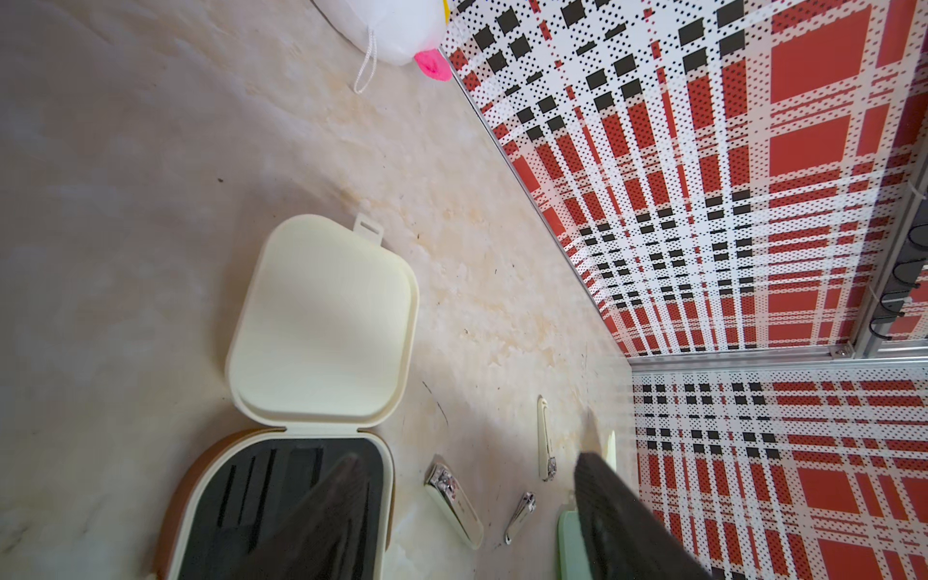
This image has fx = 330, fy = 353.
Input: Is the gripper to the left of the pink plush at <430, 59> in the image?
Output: Nope
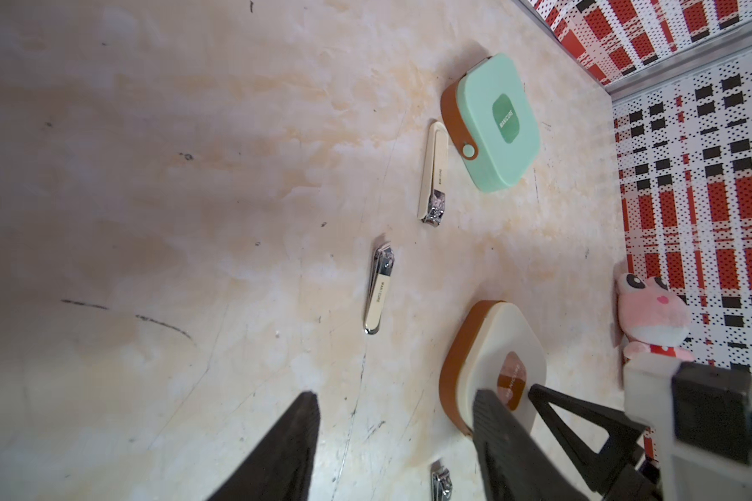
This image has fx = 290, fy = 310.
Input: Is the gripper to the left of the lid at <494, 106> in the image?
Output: Yep
